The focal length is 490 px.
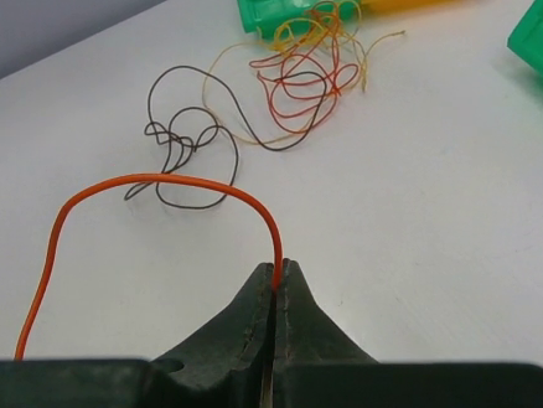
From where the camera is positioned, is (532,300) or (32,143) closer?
(532,300)

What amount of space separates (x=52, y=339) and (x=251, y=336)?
0.977ft

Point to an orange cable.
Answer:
[165, 179]

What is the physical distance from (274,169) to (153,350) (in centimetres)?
16.4

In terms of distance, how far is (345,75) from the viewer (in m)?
0.450

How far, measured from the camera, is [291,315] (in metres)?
0.098

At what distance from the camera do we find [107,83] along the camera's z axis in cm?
55.9

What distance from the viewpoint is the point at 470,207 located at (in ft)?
1.040

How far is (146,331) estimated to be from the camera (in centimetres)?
32.1

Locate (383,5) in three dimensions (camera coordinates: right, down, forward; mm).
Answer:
(115, -204, 498)

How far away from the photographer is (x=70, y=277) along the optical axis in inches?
14.67

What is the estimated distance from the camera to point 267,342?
3.45 inches

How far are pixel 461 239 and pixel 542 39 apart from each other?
0.558 feet

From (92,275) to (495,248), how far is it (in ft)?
0.921

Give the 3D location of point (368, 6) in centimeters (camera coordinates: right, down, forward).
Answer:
(10.3, -20.9, 51.5)

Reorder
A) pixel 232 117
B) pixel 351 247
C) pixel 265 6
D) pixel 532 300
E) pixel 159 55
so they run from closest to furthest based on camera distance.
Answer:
pixel 532 300, pixel 351 247, pixel 232 117, pixel 265 6, pixel 159 55

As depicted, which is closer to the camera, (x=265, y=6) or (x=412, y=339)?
(x=412, y=339)

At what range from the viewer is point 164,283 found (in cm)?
34.4
